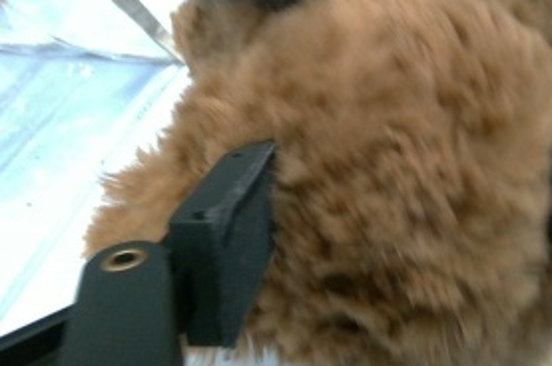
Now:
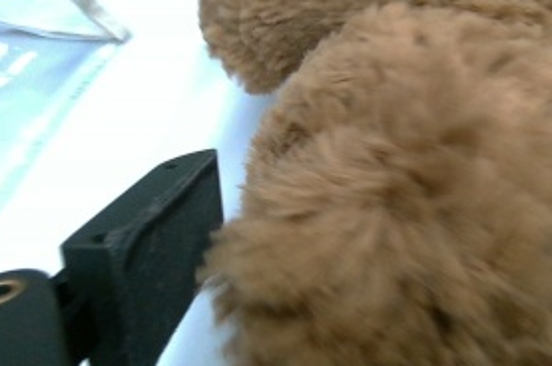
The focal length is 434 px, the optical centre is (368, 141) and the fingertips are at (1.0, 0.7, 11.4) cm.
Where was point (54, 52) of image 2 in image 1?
[123, 74]
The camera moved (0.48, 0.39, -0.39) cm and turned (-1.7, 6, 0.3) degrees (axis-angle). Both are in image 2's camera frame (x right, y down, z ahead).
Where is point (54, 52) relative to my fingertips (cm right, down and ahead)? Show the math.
In image 1: (123, 74)
Lens distortion: small
Corrected for the turn = (123, 74) rotated by (1.7, -6, -0.3) degrees = (57, 57)
Parallax in y = 57 - 52 = 5 px, too small to triangulate
Depth by eye: about 26.9 cm
Right of the camera: about -19.7 cm
Down from the camera: about -5.6 cm
Offset = (right, down, depth) - fingertips = (-19.7, -5.6, 26.9) - (1.0, 0.7, 11.4) = (-20.7, -6.3, 15.5) cm
Would closing now pinch that exact spot? no
